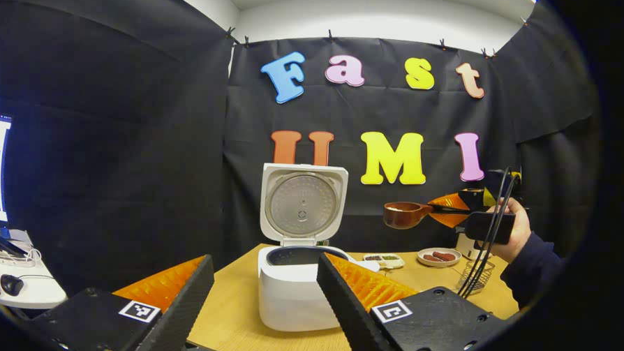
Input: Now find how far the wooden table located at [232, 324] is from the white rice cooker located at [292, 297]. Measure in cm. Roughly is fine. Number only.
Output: 19
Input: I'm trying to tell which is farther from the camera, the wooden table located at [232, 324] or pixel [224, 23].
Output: pixel [224, 23]
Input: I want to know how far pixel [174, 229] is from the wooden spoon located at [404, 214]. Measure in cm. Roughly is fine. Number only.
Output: 91
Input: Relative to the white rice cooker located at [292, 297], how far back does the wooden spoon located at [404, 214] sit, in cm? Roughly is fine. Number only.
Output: 6
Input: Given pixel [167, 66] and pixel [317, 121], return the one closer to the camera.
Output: pixel [167, 66]
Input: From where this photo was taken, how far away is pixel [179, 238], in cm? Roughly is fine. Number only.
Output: 84
